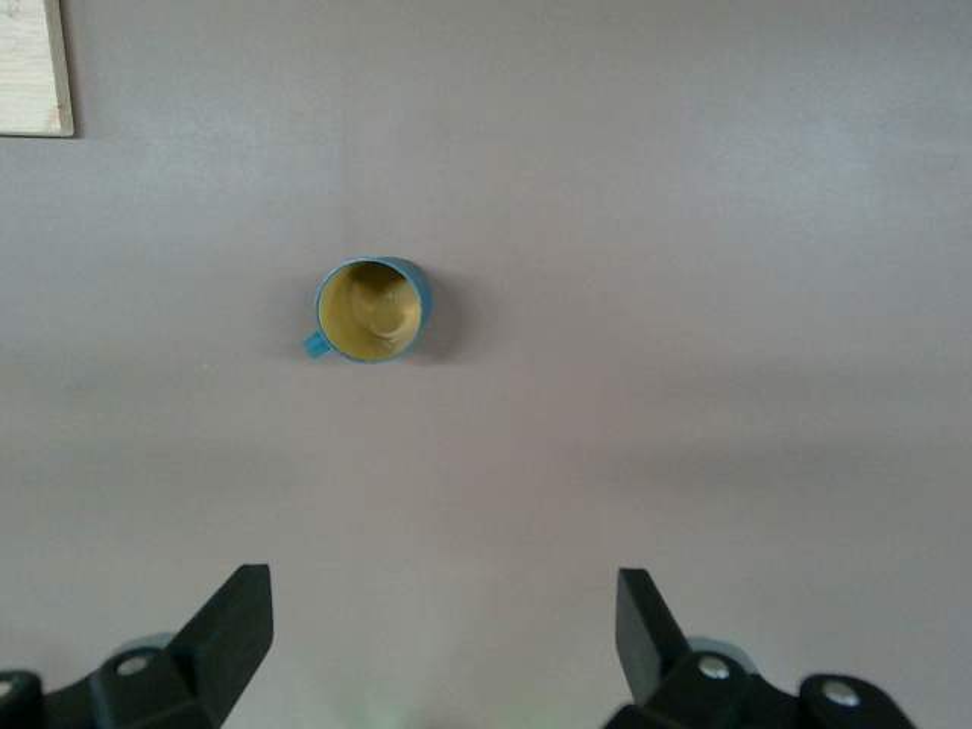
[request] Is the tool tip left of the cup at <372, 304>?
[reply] no
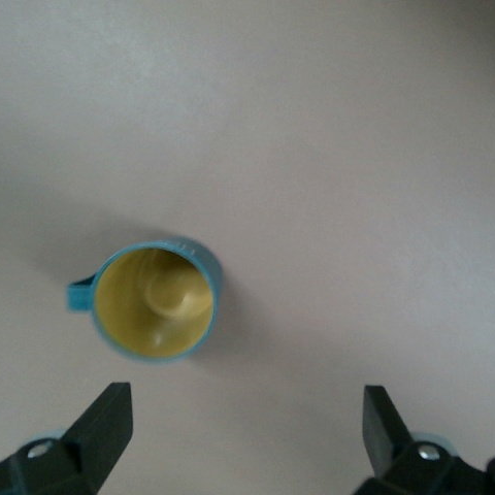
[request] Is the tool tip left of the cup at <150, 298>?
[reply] no
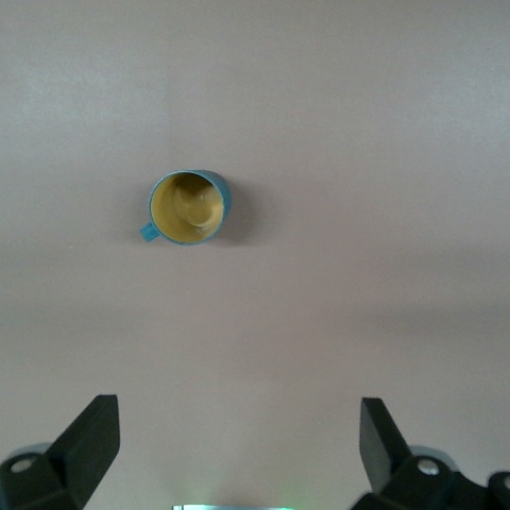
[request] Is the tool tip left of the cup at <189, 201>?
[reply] no
